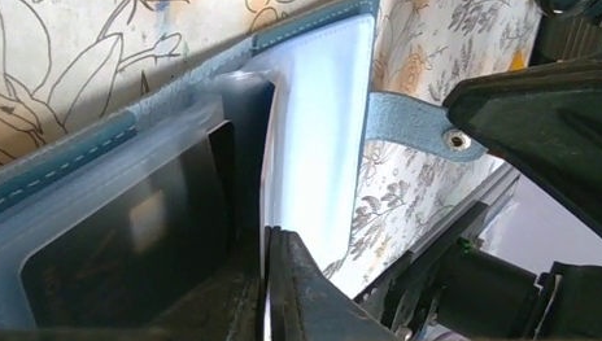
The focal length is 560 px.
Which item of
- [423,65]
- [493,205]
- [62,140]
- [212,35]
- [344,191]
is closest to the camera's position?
[62,140]

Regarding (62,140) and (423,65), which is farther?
(423,65)

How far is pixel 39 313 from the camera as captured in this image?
0.298ft

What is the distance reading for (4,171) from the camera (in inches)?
3.39

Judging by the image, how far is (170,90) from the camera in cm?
11.4

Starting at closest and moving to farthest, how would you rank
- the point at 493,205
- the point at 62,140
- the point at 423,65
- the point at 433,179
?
the point at 62,140, the point at 423,65, the point at 433,179, the point at 493,205

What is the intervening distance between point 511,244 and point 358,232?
20.51 inches

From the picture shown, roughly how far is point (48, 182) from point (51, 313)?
2.2 cm

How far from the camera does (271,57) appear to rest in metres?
0.141

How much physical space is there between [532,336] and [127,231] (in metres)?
0.334

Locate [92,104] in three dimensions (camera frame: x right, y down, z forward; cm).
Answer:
(-3.9, -1.2, 10.1)

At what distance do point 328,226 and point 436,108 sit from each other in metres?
0.057

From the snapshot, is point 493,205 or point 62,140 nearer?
point 62,140

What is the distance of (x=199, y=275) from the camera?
5.05 inches

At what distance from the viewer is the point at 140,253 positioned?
4.32 inches

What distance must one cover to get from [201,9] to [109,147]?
3.7cm

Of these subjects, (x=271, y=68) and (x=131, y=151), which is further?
(x=271, y=68)

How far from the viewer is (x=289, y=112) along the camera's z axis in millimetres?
154

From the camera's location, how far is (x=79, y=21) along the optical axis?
9.3cm

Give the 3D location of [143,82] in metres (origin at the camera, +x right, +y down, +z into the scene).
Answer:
(-0.032, -0.018, 0.111)

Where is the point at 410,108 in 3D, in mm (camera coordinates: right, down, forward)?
(39, -22, 204)

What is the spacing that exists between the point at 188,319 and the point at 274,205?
81mm

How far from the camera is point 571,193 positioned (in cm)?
19.4
